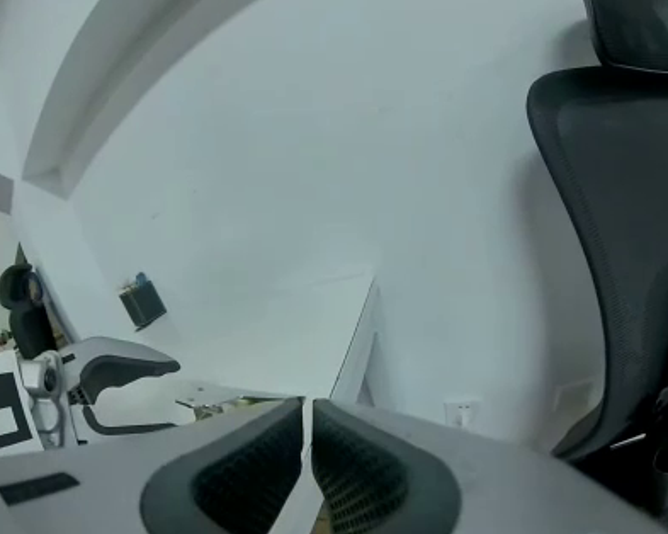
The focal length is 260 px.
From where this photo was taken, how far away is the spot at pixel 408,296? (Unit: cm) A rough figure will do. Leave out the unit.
54
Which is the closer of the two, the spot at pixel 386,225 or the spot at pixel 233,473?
spot at pixel 233,473
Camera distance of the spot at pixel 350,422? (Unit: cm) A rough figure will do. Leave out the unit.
8
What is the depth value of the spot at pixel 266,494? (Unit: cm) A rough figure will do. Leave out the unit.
7
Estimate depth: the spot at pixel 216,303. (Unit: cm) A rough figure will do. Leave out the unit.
70
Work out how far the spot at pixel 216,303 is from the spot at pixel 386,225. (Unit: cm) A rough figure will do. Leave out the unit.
53
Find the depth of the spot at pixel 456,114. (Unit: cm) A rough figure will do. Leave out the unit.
39
